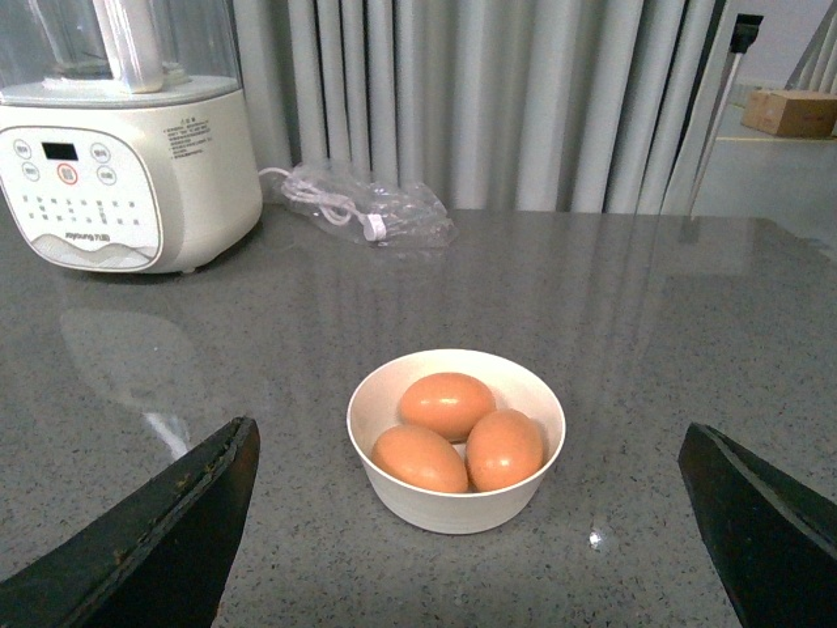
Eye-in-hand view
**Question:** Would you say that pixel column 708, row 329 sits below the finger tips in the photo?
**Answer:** No.

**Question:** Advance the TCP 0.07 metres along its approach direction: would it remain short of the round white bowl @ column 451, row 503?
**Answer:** Yes

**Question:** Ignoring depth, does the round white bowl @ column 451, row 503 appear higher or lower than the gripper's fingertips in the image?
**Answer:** The round white bowl @ column 451, row 503 is lower in the image.

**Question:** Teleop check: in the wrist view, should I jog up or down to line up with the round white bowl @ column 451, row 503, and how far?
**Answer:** You need 0.132 metres down.

